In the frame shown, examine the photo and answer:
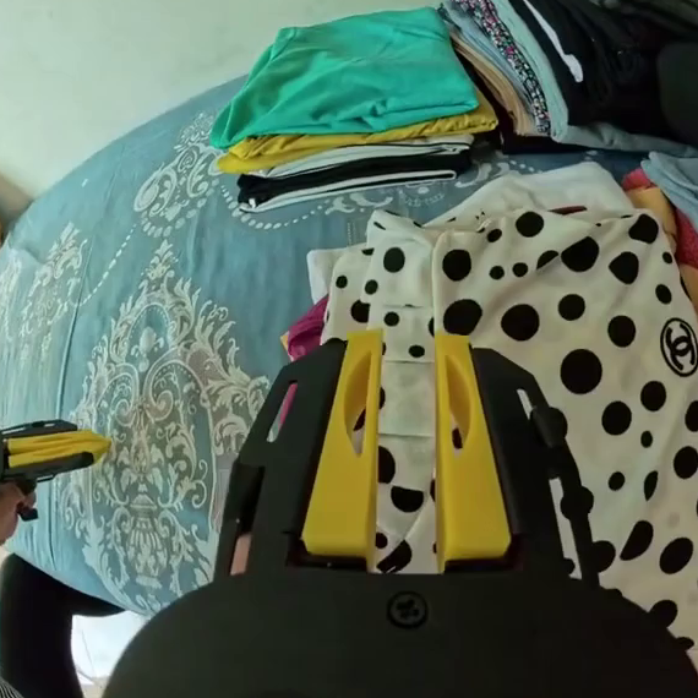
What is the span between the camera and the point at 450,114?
1.420ft

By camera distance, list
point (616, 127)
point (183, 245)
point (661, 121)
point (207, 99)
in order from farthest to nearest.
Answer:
1. point (207, 99)
2. point (183, 245)
3. point (616, 127)
4. point (661, 121)

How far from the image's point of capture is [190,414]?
1.623 ft

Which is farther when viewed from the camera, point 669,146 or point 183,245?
point 183,245

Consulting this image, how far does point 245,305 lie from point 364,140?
12.45 inches

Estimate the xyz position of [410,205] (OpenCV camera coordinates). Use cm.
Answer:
(9.3, -22.7, 50.7)

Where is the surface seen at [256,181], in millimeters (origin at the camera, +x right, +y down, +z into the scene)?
(-171, -292, 563)

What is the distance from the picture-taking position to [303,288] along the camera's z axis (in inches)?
20.02

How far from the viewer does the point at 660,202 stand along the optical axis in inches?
11.52

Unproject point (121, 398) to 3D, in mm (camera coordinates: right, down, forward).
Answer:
(-411, 87, 550)

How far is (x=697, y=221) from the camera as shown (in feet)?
0.851

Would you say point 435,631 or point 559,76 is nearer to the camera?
point 435,631

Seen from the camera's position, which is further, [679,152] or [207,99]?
[207,99]

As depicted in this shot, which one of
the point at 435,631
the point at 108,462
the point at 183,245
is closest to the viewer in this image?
the point at 435,631

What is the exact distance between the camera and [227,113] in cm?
49.7

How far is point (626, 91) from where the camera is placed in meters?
0.281

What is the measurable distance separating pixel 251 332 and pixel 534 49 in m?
0.642

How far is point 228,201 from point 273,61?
288mm

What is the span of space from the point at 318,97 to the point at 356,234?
0.232 meters

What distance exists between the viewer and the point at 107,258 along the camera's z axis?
0.718m

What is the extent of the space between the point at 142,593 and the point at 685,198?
0.955 meters

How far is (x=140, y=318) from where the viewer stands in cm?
60.1

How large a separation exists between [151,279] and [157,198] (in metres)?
0.265
